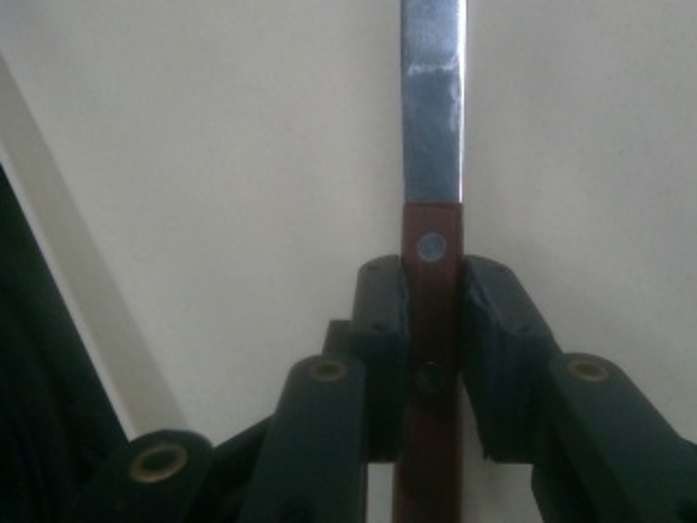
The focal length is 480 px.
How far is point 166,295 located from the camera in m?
0.15

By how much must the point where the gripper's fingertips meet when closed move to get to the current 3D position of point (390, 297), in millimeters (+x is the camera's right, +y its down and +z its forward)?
(-11, 0, -29)

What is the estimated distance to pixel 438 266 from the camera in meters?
0.09

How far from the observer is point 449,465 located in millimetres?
85

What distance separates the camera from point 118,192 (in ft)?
0.55

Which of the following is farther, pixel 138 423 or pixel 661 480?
pixel 138 423

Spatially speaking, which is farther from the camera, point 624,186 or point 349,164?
point 349,164

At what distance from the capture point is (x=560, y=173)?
4.93 inches

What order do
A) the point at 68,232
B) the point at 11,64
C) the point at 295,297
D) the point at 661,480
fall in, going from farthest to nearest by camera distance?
the point at 11,64
the point at 68,232
the point at 295,297
the point at 661,480

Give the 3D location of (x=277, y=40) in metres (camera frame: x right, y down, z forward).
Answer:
(-0.023, -0.073, 0.159)

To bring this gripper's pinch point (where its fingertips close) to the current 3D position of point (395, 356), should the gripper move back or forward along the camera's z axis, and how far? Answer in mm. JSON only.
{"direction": "back", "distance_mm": 40}

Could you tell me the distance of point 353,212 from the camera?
14.1cm

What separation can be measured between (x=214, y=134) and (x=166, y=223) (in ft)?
0.11

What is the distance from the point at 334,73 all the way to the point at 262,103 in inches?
1.00

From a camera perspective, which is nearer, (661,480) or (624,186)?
(661,480)

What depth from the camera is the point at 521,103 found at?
0.13 metres

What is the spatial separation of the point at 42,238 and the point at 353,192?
102mm

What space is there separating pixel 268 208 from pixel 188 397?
0.06m

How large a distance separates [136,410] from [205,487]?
0.10 meters

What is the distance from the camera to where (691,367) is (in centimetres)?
10.9

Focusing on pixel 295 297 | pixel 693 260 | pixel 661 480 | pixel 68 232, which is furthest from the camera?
pixel 68 232

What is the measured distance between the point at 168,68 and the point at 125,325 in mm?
89

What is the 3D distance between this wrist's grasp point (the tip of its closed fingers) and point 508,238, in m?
0.03

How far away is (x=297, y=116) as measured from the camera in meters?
0.15

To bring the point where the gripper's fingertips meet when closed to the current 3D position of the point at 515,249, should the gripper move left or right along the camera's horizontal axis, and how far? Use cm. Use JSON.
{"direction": "right", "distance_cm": 2.7}

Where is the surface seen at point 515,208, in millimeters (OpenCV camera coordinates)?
(46, -15, 127)

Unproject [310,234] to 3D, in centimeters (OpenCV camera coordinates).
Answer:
(-1.1, -0.8, 14.4)
